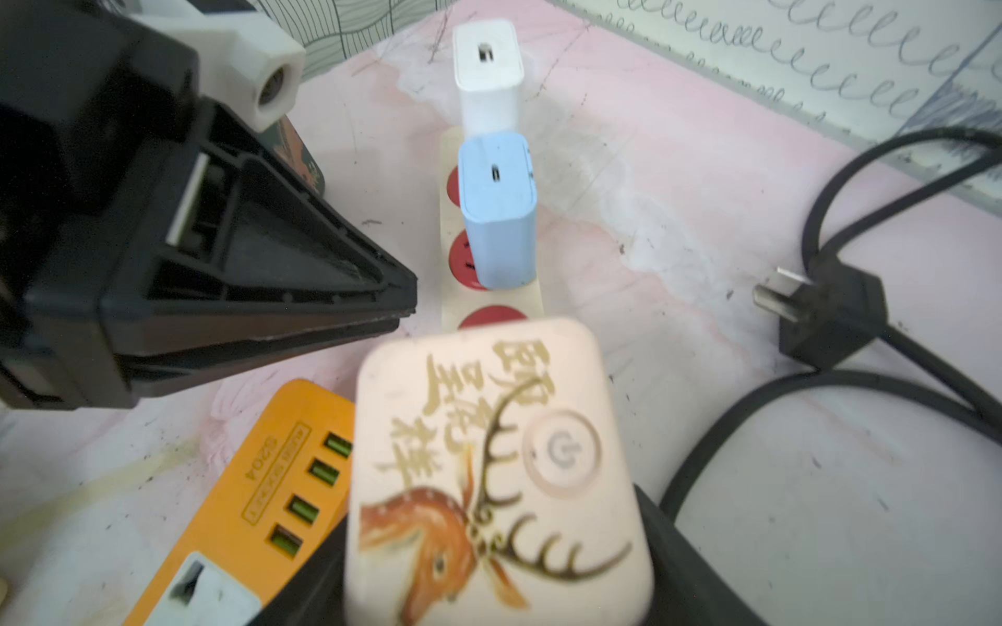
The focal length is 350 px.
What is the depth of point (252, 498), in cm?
12.8
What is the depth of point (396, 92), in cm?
29.3
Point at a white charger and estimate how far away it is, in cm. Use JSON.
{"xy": [485, 42], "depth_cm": 14.3}
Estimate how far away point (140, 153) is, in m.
0.079
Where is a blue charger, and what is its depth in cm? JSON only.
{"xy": [496, 161], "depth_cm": 13.6}
